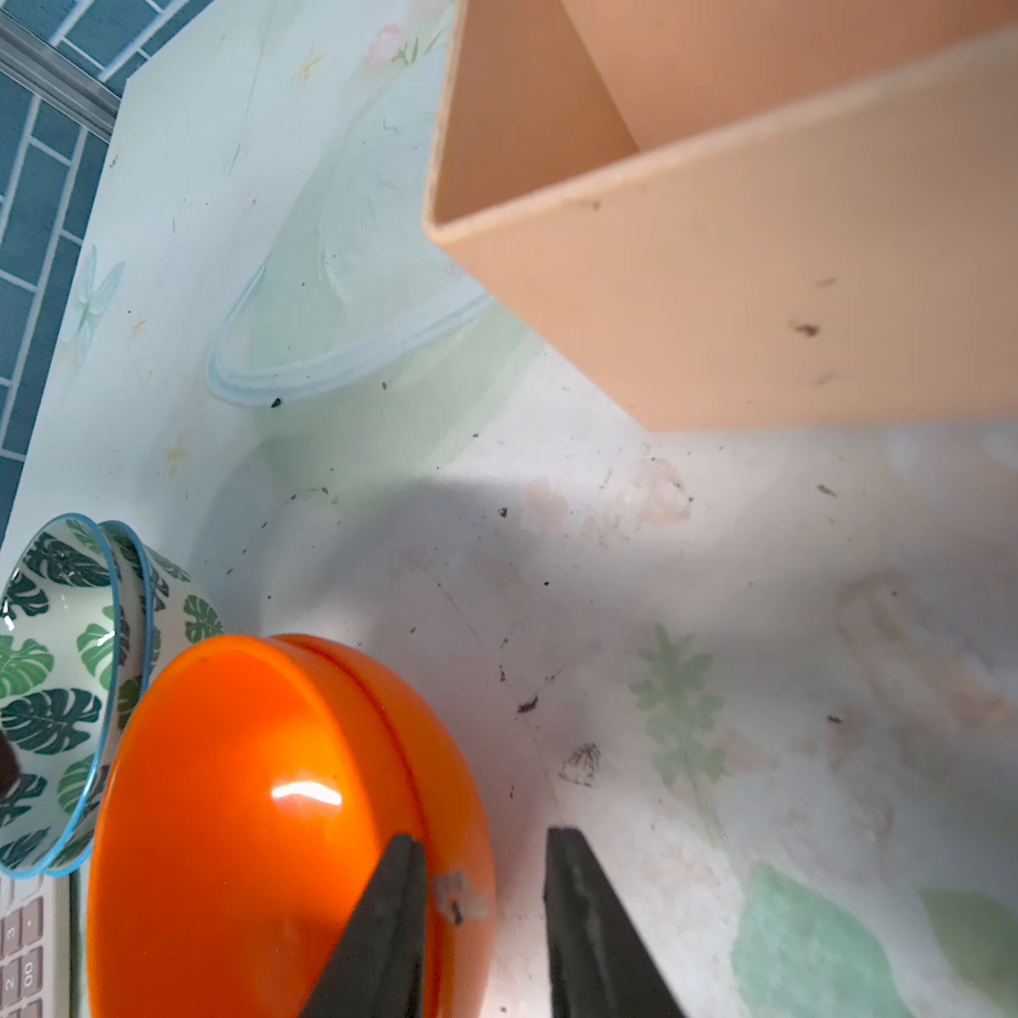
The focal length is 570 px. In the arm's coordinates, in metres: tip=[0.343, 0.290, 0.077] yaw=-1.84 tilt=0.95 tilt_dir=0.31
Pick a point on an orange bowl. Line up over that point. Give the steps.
Orange bowl: pixel (232, 931)
Spot straight below the gripper: (626, 805)
Offset right in the picture ≈ -0.100 m
Offset up in the picture ≈ -0.036 m
Picture right, in the arm's axes = (cos(yaw), sin(yaw)) = (cos(-1.84), sin(-1.84)) = (-0.266, -0.964)
Picture up, in the arm's axes = (-sin(yaw), cos(yaw)) = (0.964, -0.266)
Move = offset right · picture right + offset up · picture up = -0.100 · (-0.266, -0.964) + (-0.036) · (0.964, -0.266) = (-0.008, 0.106) m
New position = tip + move = (0.343, 0.290) + (-0.008, 0.106) = (0.335, 0.396) m
Length of the move = √((-0.008)² + 0.106²) = 0.106 m
Lined up before the move (within 0.02 m)? 0.106 ≥ 0.02, so no
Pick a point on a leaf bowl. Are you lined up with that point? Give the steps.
Leaf bowl: pixel (68, 623)
Spot straight below the gripper: (626, 805)
Offset right in the picture ≈ -0.245 m
Offset up in the picture ≈ 0.054 m
Picture right, in the arm's axes = (cos(yaw), sin(yaw)) = (cos(-1.84), sin(-1.84)) = (-0.266, -0.964)
Picture up, in the arm's axes = (-sin(yaw), cos(yaw)) = (0.964, -0.266)
Move = offset right · picture right + offset up · picture up = -0.245 · (-0.266, -0.964) + 0.054 · (0.964, -0.266) = (0.117, 0.222) m
New position = tip + move = (0.343, 0.290) + (0.117, 0.222) = (0.460, 0.512) m
Length of the move = √(0.117² + 0.222²) = 0.251 m
Lined up (within 0.02 m)? 0.251 ≥ 0.02, so no
